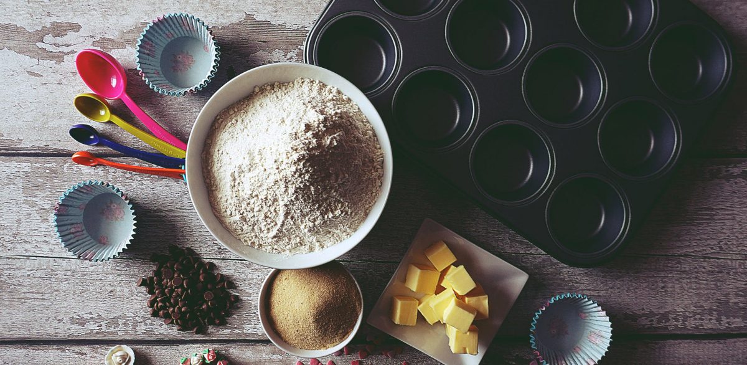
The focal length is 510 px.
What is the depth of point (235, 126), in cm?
37.7
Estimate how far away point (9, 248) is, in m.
0.451
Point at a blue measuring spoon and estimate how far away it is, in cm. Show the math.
Location: (98, 139)
Opposite edges: (70, 130), (183, 167)
Size in pixels = √((183 - 70)² + (167 - 130)²) = 119 px
Real size ≈ 10.1 cm
Distance = focal length · real size / size in pixels = 510 · 10.1 / 119 = 43.3 cm
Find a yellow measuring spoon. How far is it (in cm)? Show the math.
Location: (105, 115)
Opposite edges: (75, 97), (183, 157)
Size in pixels = √((183 - 75)² + (157 - 97)²) = 124 px
Real size ≈ 10.5 cm
Distance = focal length · real size / size in pixels = 510 · 10.5 / 124 = 43.2 cm
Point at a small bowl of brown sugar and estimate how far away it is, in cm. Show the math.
Location: (310, 309)
Opposite edges: (259, 314), (362, 304)
Size in pixels = √((362 - 259)² + (314 - 304)²) = 103 px
Real size ≈ 8.6 cm
Distance = focal length · real size / size in pixels = 510 · 8.6 / 103 = 42.6 cm
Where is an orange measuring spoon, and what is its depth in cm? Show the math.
Location: (129, 167)
Opposite edges: (72, 157), (183, 176)
Size in pixels = √((183 - 72)² + (176 - 157)²) = 113 px
Real size ≈ 9.4 cm
Distance = focal length · real size / size in pixels = 510 · 9.4 / 113 = 42.4 cm
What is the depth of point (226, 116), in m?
0.381
